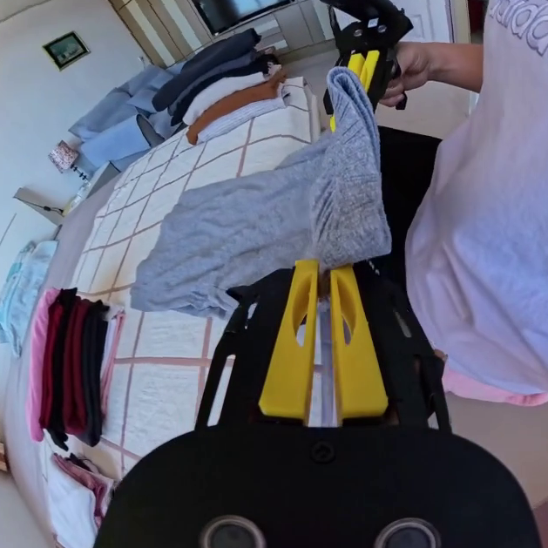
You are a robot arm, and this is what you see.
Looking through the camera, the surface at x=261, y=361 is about 0.077 meters away.
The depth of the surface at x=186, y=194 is 0.633 meters.
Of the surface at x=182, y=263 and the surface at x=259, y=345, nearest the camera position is the surface at x=259, y=345.
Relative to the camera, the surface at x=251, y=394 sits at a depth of 0.068 meters.
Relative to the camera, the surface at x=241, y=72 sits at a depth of 0.588 meters.
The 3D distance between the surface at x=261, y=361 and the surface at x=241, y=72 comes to 0.818 meters.
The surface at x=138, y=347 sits 0.467 meters from the camera.
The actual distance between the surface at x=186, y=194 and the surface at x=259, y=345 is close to 0.644 meters.
